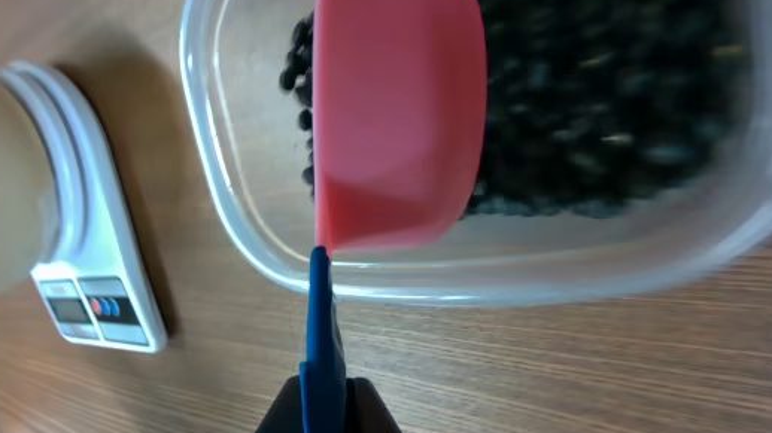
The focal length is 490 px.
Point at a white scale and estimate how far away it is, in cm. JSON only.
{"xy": [90, 281], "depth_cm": 35.8}
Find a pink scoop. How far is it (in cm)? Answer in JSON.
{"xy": [398, 18], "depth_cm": 10.6}
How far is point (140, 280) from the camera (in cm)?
33.1
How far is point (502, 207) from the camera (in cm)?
15.7
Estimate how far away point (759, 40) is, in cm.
9.8
